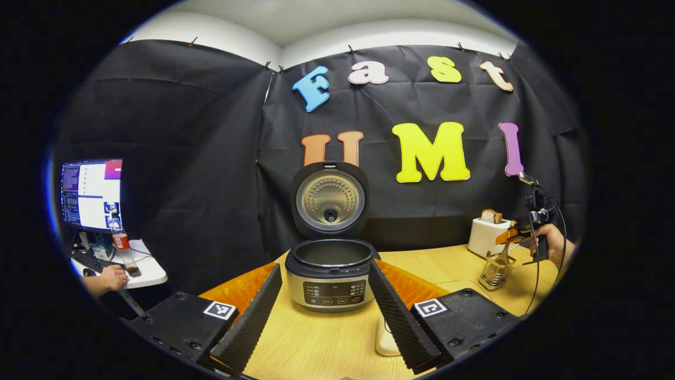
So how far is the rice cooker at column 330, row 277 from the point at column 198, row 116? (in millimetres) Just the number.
970
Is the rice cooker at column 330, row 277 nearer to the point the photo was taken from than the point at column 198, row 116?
Yes
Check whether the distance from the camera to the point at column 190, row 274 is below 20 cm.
No
